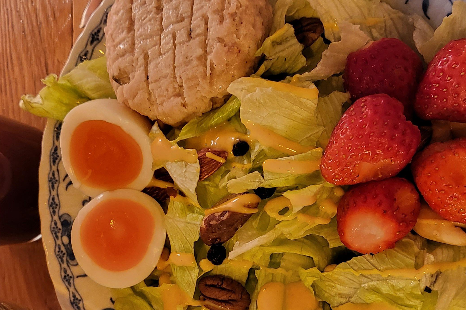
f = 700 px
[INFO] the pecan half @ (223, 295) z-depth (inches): 12.6
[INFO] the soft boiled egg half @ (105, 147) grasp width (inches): 1.8
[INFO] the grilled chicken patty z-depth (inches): 12.1
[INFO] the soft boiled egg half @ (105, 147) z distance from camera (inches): 13.0
